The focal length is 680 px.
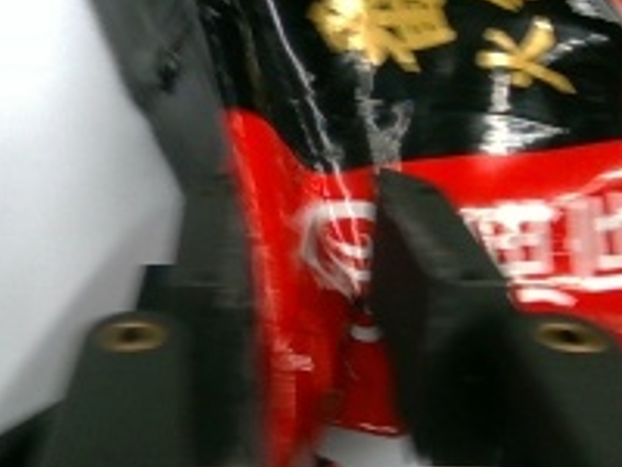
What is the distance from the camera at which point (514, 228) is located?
10.5 centimetres

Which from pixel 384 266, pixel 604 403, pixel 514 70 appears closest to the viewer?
pixel 604 403

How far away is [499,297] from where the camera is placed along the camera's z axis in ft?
0.25

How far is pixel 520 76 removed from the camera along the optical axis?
0.12m

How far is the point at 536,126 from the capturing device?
0.11m

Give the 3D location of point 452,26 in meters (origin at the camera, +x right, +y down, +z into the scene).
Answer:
(0.023, -0.035, 0.113)

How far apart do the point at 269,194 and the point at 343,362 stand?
25mm

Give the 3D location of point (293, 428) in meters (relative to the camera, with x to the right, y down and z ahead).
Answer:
(-0.002, 0.023, 0.083)

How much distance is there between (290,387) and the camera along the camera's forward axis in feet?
0.27

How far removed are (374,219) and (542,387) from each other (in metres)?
0.03

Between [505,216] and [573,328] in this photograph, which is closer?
[573,328]

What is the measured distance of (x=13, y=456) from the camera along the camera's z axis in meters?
0.06

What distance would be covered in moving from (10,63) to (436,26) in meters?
0.09

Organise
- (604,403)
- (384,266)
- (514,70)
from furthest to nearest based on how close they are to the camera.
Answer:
1. (514,70)
2. (384,266)
3. (604,403)

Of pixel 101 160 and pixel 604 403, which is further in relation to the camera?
pixel 101 160

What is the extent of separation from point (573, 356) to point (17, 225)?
0.10 m

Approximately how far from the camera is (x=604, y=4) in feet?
0.45

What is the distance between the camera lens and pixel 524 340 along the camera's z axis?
71 mm

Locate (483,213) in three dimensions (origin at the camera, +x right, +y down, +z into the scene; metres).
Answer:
(0.026, -0.003, 0.104)

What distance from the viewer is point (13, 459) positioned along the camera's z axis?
62mm

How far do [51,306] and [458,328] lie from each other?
0.242ft

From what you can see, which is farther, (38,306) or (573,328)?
(38,306)

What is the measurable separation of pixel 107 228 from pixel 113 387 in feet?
0.23
